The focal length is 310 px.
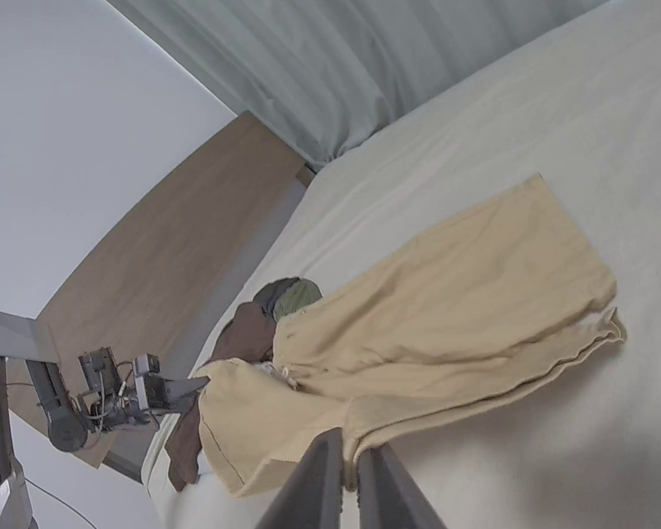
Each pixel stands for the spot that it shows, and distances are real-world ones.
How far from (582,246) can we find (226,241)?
1.12 metres

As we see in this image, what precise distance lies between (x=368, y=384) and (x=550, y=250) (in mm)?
248

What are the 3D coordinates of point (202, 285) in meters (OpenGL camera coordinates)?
(-0.454, -0.071, -1.056)

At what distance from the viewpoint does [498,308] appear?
269 millimetres

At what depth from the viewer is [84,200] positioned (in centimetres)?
91.1

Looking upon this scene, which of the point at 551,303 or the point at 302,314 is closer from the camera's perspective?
the point at 551,303

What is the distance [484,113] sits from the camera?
2.059ft

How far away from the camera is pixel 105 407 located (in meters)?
0.41

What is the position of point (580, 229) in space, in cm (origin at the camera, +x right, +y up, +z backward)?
(25.9, 3.8, -26.4)

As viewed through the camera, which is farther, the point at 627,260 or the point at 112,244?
the point at 112,244

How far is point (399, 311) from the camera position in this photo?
39.3cm

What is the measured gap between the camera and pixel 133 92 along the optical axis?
111.1 cm

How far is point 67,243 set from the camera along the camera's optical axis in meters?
0.84

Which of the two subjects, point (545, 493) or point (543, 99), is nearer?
point (545, 493)

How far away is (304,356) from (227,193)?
3.188 ft

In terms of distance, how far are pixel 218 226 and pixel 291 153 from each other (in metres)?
0.56

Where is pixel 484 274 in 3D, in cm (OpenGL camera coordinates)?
(17.5, -1.1, -33.0)

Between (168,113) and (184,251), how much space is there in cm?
65.6

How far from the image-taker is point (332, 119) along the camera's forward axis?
131.3 centimetres

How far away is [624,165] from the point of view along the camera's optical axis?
0.852 feet

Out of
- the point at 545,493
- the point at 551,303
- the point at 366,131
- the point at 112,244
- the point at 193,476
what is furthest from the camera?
the point at 366,131

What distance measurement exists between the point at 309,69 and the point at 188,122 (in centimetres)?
57.4

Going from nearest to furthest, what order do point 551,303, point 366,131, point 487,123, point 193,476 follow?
point 551,303
point 193,476
point 487,123
point 366,131
